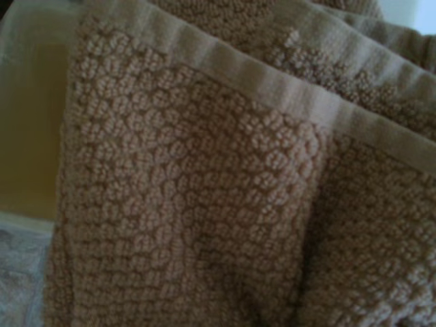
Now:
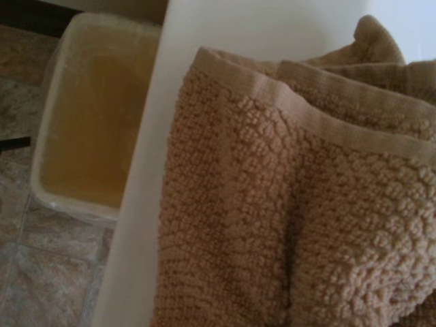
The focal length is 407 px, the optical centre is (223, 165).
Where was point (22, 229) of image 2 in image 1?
out of view
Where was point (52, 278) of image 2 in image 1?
out of view
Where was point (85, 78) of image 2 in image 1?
[28, 71]
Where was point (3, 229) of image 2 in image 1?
out of view
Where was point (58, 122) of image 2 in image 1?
out of view
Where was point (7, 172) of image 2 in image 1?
out of view
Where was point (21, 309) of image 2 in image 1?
out of view
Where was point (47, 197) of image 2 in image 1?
out of view
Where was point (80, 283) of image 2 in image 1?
[20, 299]
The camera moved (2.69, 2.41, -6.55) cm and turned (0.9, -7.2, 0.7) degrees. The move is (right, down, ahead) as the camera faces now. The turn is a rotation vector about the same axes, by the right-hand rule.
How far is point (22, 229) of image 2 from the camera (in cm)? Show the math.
Match in image 1: out of view, so can't triangulate
Estimated depth: about 105.1 cm
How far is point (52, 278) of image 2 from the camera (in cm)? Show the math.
Match in image 1: out of view, so can't triangulate
Estimated depth: about 104.5 cm
